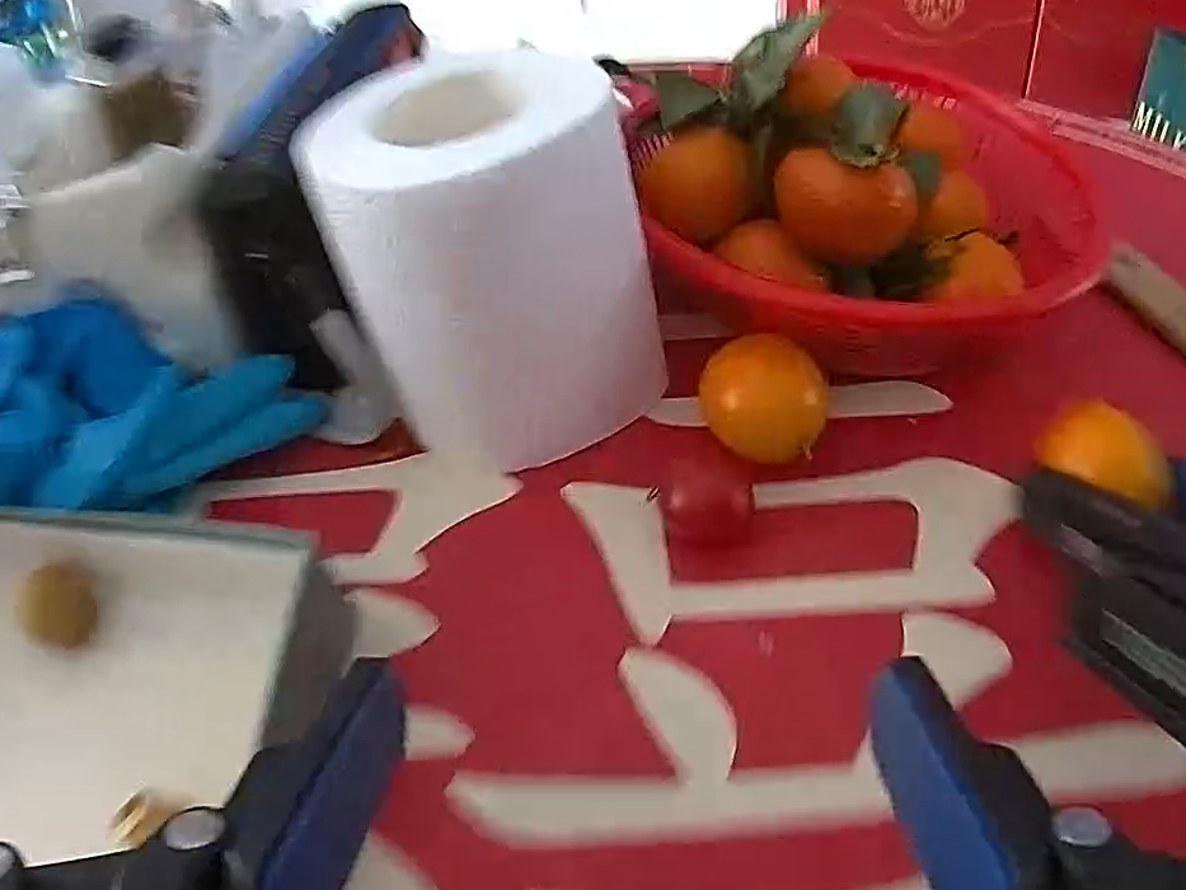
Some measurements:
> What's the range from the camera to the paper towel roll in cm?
15.6
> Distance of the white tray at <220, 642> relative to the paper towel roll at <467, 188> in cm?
14.1
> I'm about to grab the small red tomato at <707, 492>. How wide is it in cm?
2.4
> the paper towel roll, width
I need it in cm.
7.6
